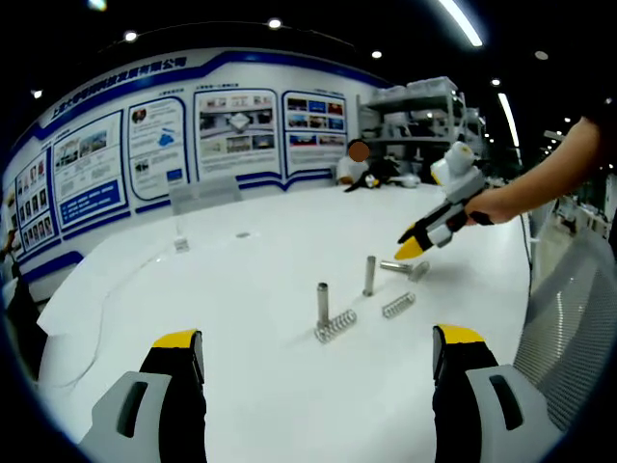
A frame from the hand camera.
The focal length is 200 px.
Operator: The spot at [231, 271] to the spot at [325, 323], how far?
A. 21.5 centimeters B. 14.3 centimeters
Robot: A. 21.5 centimeters
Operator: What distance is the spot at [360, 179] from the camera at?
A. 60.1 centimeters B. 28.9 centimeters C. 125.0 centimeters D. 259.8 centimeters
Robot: C. 125.0 centimeters
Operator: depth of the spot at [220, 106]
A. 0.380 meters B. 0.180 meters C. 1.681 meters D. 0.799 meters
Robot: C. 1.681 meters
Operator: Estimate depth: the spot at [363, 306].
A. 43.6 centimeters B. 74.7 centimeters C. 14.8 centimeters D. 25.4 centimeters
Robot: D. 25.4 centimeters
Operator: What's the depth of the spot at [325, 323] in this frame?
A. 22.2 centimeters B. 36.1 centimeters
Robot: A. 22.2 centimeters
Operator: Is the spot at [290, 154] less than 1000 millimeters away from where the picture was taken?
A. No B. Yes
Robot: A. No
